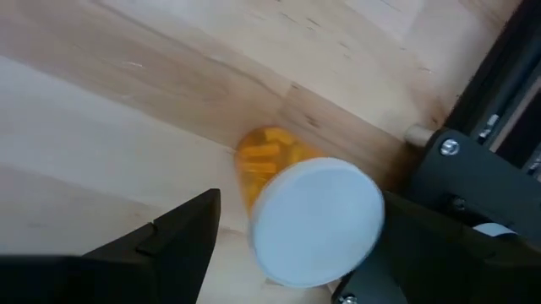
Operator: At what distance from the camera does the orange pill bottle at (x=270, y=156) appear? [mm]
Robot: 127 mm.
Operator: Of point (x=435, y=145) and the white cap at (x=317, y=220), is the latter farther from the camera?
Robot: No.
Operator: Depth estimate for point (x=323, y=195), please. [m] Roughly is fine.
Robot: 0.08 m.
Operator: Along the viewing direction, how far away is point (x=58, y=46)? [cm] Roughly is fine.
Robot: 11 cm.
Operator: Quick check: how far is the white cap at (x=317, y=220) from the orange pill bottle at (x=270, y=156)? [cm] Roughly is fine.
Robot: 5 cm.
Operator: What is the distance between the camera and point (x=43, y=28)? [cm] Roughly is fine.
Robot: 11 cm.
